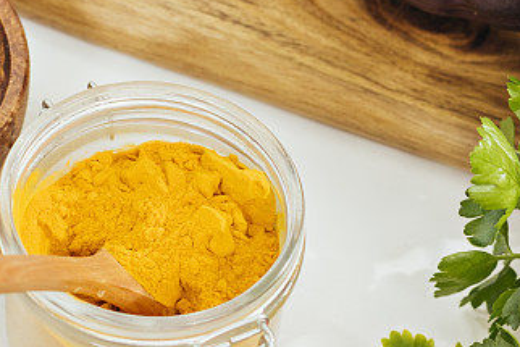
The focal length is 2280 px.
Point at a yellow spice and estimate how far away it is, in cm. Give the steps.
Pixel: (160, 218)
Opposite edges: (15, 202), (276, 234)
Size in pixels = √((276 - 15)² + (234 - 202)²) = 263 px
Actual size ≈ 8.5 cm
Depth = focal length × actual size / size in pixels = 2280 × 8.5 / 263 = 73.7 cm
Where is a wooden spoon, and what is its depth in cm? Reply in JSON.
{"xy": [41, 280], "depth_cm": 68.5}
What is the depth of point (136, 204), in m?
0.738
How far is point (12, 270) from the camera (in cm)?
67.8
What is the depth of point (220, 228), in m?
0.735
